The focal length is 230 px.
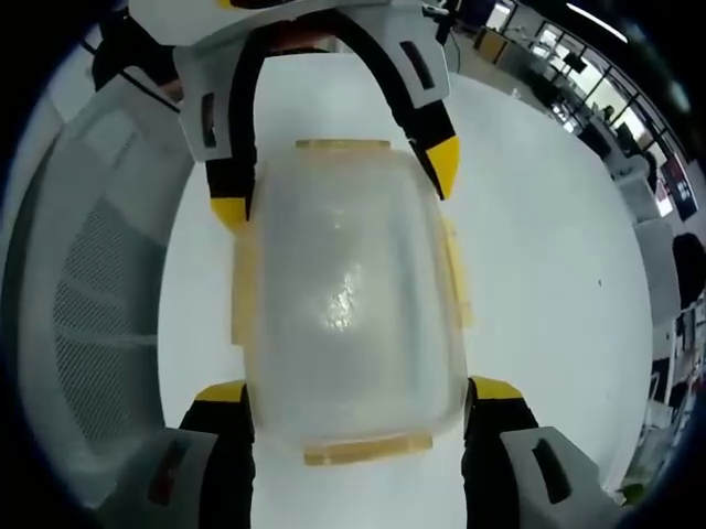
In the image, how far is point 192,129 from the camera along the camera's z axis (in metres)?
0.08

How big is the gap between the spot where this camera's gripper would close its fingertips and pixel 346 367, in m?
0.02

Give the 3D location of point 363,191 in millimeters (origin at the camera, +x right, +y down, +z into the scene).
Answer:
(5, -59, 163)

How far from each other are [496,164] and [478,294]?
7.68 inches

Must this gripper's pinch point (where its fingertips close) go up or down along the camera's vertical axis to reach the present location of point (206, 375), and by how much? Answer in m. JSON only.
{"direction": "down", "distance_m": 0.028}

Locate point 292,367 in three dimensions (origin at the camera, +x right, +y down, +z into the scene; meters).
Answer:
(-0.038, 0.057, 0.127)

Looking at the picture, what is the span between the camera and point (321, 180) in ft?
0.52

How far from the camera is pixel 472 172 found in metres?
0.24

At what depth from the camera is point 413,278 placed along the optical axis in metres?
0.15

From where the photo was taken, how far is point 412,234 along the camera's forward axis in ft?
0.53

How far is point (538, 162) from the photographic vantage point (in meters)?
0.28

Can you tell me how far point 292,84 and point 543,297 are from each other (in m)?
0.45

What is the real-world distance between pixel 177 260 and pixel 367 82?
36.1 cm

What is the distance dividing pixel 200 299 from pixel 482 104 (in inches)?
20.86

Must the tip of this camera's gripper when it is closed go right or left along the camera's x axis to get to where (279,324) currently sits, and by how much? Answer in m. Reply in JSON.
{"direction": "left", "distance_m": 0.058}

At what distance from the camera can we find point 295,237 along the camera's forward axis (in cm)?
14.8

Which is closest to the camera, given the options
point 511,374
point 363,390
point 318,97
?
point 363,390

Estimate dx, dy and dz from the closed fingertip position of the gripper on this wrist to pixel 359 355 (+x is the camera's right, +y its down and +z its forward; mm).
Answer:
(-10, -5, 6)

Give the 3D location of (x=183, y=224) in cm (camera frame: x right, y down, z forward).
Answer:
(-16.9, -4.7, 18.0)

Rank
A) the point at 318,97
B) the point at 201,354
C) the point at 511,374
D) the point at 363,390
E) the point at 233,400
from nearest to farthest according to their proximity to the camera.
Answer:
1. the point at 233,400
2. the point at 363,390
3. the point at 201,354
4. the point at 511,374
5. the point at 318,97

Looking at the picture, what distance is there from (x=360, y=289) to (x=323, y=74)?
36.3cm

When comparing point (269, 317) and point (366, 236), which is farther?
point (366, 236)

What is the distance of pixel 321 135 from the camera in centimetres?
22.8

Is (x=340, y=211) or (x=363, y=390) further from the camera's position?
(x=340, y=211)

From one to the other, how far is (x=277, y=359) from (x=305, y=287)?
4.8 centimetres

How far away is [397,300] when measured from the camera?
147 mm

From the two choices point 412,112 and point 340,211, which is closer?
point 412,112
